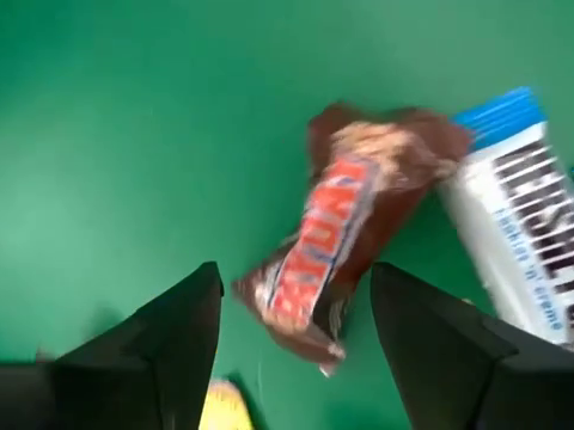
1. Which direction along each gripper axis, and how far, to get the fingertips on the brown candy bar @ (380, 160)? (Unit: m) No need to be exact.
0.02m right; 0.03m up; 0.01m forward.
